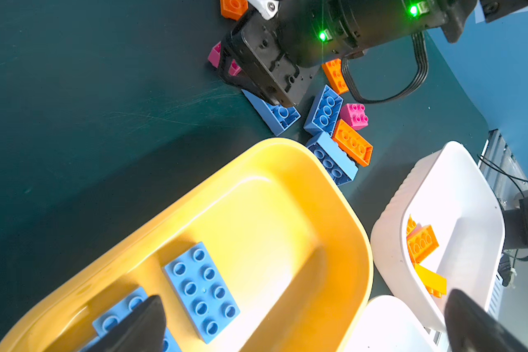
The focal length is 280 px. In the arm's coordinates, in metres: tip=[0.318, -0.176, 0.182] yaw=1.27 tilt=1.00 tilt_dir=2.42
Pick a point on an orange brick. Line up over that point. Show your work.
Orange brick: at (357, 148)
Spot straight below the gripper: (193, 290)
Error right in the image ≈ 0.195 m
Error up in the image ≈ 0.156 m
Image right, in the arm's axes = (cos(yaw), sin(yaw)) = (cos(1.27), sin(1.27)) = (0.296, 0.955)
Image up, in the arm's axes = (-sin(yaw), cos(yaw)) = (-0.955, 0.296)
Move = error right × image right + error up × image up = 0.195 × (0.296, 0.955) + 0.156 × (-0.955, 0.296) = (-0.091, 0.232) m
Target = tip + move = (0.318, -0.176) + (-0.091, 0.232) = (0.227, 0.056) m
Length of the move = √((-0.091)² + 0.232²) = 0.249 m
Lined up before moving (within 0.02 m)? 0.249 ≥ 0.02, so no
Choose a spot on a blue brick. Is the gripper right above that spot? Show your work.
Blue brick: at (192, 273)
Spot straight below the gripper: (193, 290)
Error right in the image ≈ -0.001 m
Error up in the image ≈ 0.011 m
Image right, in the arm's axes = (cos(yaw), sin(yaw)) = (cos(1.27), sin(1.27)) = (0.296, 0.955)
Image up, in the arm's axes = (-sin(yaw), cos(yaw)) = (-0.955, 0.296)
Move = error right × image right + error up × image up = -0.001 × (0.296, 0.955) + 0.011 × (-0.955, 0.296) = (-0.011, 0.002) m
Target = tip + move = (0.318, -0.176) + (-0.011, 0.002) = (0.307, -0.174) m
Length of the move = √((-0.011)² + 0.002²) = 0.011 m
Lined up (within 0.02 m)? 0.011 < 0.02, so yes
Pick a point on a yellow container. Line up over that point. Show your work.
Yellow container: at (275, 223)
Spot straight below the gripper: (193, 290)
Error right in the image ≈ 0.077 m
Error up in the image ≈ 0.054 m
Image right, in the arm's axes = (cos(yaw), sin(yaw)) = (cos(1.27), sin(1.27)) = (0.296, 0.955)
Image up, in the arm's axes = (-sin(yaw), cos(yaw)) = (-0.955, 0.296)
Move = error right × image right + error up × image up = 0.077 × (0.296, 0.955) + 0.054 × (-0.955, 0.296) = (-0.029, 0.090) m
Target = tip + move = (0.318, -0.176) + (-0.029, 0.090) = (0.289, -0.086) m
Length of the move = √((-0.029)² + 0.090²) = 0.095 m
Lined up before moving (within 0.02 m)? 0.095 ≥ 0.02, so no
